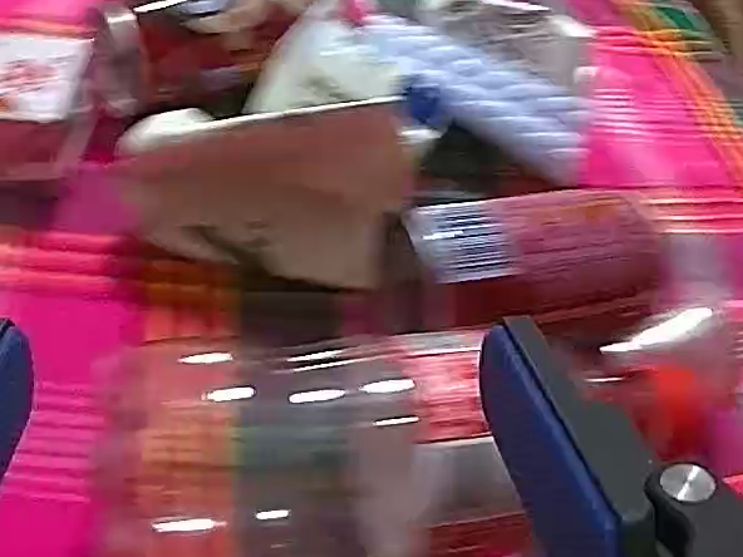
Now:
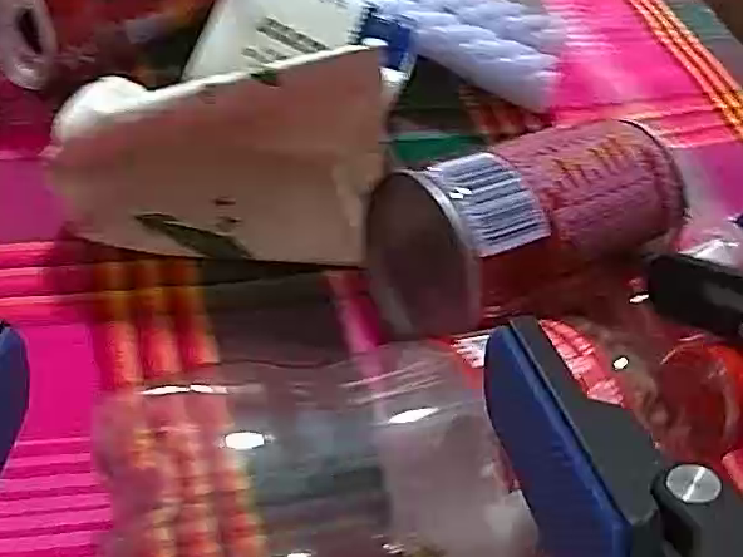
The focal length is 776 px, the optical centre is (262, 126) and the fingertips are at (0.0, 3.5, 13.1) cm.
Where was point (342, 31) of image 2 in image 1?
[378, 93]
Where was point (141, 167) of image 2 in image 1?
[189, 183]
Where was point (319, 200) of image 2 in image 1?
[340, 230]
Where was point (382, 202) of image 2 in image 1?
[395, 239]
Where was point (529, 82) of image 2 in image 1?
[554, 156]
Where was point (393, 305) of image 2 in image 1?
[396, 326]
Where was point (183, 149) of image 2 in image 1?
[225, 173]
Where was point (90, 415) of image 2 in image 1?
[120, 374]
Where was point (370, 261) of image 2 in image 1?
[384, 288]
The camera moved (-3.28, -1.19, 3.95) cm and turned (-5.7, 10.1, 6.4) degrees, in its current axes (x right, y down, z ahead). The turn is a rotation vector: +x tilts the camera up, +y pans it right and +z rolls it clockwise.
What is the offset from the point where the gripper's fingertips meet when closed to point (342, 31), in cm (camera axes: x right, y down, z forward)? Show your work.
Match in image 1: (378, 93)
Lens distortion: small
Corrected for the turn = (378, 93) rotated by (5.7, -10.1, -6.4) degrees = (232, 11)
Parallax in x = 232 − 342 = -110 px
Pixels from centre = 232 − 262 = -30 px
Depth = (focal length × move right − pixels from centre × move ahead) ÷ parallax = (776 × (-3.28) − (-30) × 3.95) ÷ (-110) = (-2545.28 − (-118.5)) ÷ (-110) = -2426.78 ÷ (-110) = 22.1 cm
Right of the camera = (x − centre x) × depth ÷ focal length = (342 − 262) × 22.1 ÷ 776 = 2.3 cm
Down from the camera = (y − centre y) × depth ÷ focal length = (31 − 126) × 22.1 ÷ 776 = -2.7 cm
Offset = (right, down, depth) − fingertips = (2.3, -2.7, 22.1) − (0.0, 3.5, 13.1) = (2.3, -6.2, 9.0) cm
Between the fingers? no
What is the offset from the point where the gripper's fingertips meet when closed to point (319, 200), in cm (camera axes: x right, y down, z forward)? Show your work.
Match in image 1: (340, 230)
Lens distortion: small
Corrected for the turn = (340, 230) rotated by (5.7, -10.1, -6.4) degrees = (210, 150)
Parallax in x = 210 − 319 = -109 px
Pixels from centre = 210 − 262 = -52 px
Depth = (focal length × move right − pixels from centre × move ahead) ÷ parallax = (776 × (-3.28) − (-52) × 3.95) ÷ (-109) = (-2545.28 − (-205.4)) ÷ (-109) = -2339.88 ÷ (-109) = 21.5 cm
Right of the camera = (x − centre x) × depth ÷ focal length = (319 − 262) × 21.5 ÷ 776 = 1.6 cm
Down from the camera = (y − centre y) × depth ÷ focal length = (200 − 126) × 21.5 ÷ 776 = 2.1 cm
Offset = (right, down, depth) − fingertips = (1.6, 2.1, 21.5) − (0.0, 3.5, 13.1) = (1.6, -1.4, 8.4) cm
Between the fingers? no
